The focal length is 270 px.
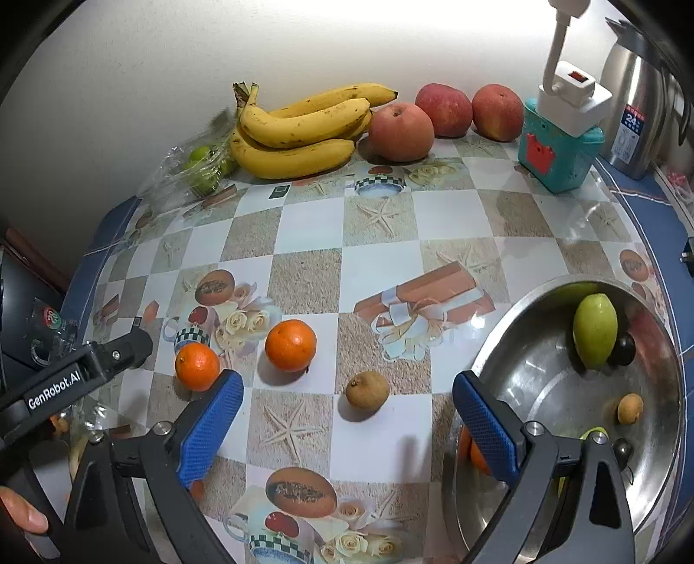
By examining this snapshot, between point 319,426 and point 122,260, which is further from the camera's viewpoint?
point 122,260

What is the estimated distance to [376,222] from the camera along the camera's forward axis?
0.232 metres

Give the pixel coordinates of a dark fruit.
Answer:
[625,346]

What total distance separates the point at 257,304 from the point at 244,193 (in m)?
0.167

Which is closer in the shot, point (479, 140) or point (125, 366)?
point (125, 366)

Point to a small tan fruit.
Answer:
(630, 409)

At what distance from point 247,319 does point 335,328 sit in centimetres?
7.9

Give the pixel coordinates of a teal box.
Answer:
(558, 149)

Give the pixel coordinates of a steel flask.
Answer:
(638, 109)

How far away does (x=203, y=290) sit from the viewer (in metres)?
0.247

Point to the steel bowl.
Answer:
(521, 365)

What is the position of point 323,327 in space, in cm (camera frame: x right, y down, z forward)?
(-1.7, 2.2, 20.0)

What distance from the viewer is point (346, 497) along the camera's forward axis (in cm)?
14.2

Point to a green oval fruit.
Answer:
(594, 329)

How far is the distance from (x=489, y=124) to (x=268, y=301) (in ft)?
1.077

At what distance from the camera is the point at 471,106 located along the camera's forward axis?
238 mm

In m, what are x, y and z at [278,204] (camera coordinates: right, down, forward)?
(-0.074, -0.102, 0.272)

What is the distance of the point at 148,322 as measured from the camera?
250 mm

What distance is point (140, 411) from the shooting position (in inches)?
7.96

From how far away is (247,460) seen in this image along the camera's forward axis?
0.165m

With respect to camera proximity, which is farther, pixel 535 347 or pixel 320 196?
pixel 320 196

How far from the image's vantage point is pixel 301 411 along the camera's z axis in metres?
0.176

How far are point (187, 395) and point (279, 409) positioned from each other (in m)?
0.098
